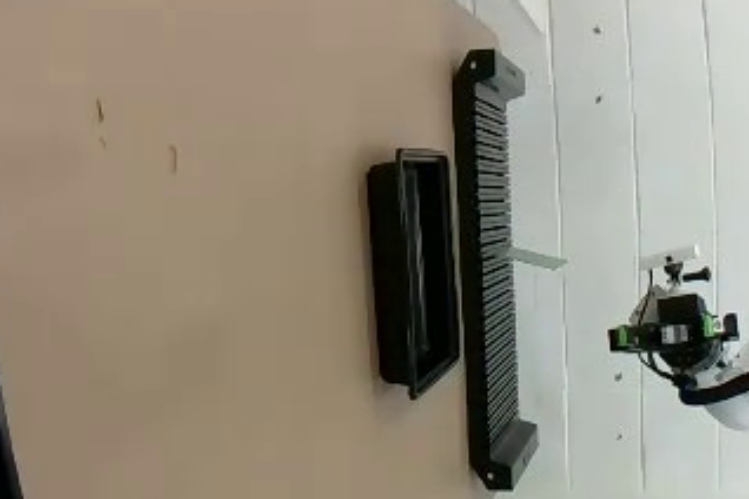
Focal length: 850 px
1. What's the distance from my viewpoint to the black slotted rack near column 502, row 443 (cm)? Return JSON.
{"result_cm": 96.4}
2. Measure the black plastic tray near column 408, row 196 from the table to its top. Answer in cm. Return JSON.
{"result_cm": 3.3}
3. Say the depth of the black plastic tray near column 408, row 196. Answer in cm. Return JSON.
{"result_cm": 64.4}
